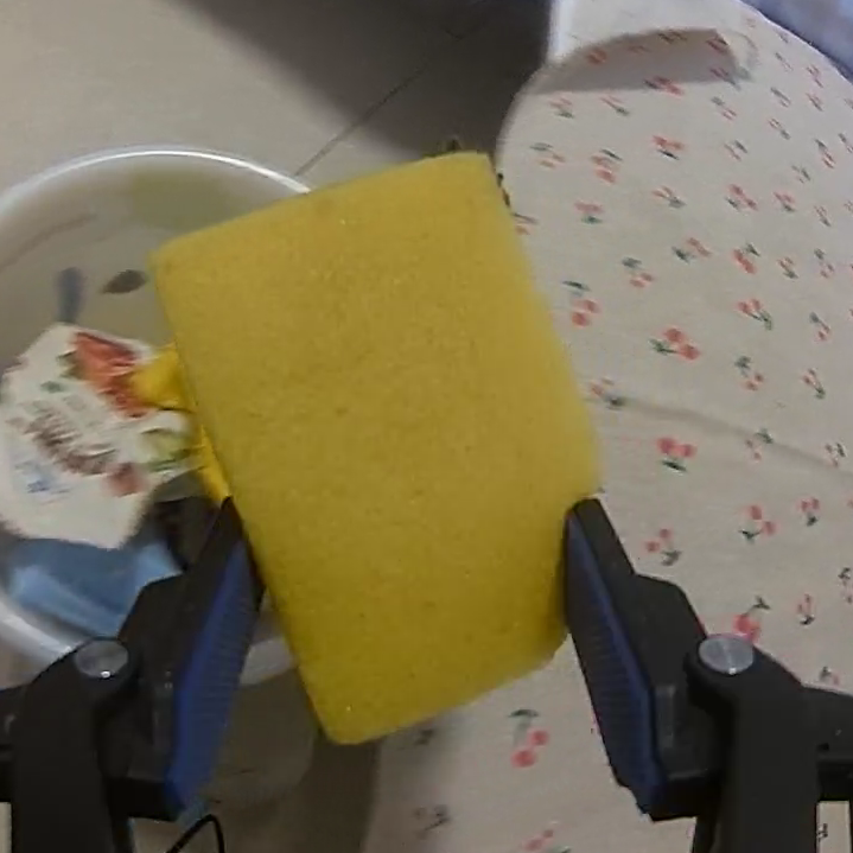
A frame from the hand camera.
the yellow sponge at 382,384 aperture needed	2.3 in.
